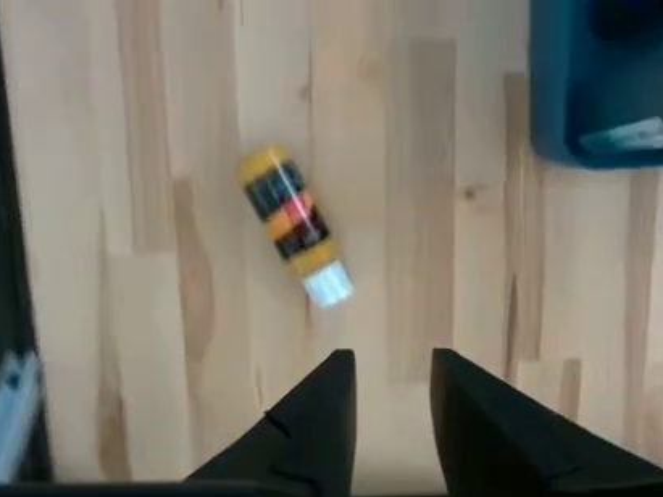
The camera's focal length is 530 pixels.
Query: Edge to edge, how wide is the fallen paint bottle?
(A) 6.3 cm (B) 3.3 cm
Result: (B) 3.3 cm
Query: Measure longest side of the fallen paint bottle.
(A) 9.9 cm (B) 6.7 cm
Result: (A) 9.9 cm
